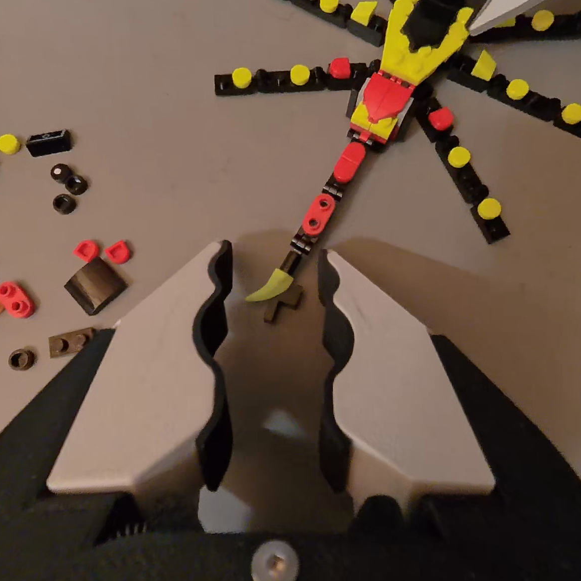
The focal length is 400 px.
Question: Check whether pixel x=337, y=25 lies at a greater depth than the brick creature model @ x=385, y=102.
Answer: yes

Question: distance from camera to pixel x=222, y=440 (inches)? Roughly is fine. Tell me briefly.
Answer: From where the picture was taken, pixel x=222, y=440 is about 3 in away.

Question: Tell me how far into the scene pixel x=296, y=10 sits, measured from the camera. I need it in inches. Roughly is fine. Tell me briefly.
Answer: The depth of pixel x=296, y=10 is 7 in.

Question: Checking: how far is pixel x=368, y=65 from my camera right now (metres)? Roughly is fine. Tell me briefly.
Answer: Seen from the camera, pixel x=368, y=65 lies at a depth of 0.18 m.

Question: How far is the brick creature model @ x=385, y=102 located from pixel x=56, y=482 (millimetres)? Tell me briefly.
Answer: Taking depth into account, the brick creature model @ x=385, y=102 and pixel x=56, y=482 are 155 mm apart.

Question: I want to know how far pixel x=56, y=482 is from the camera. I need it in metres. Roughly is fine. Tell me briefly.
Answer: The camera is separated from pixel x=56, y=482 by 0.06 m.

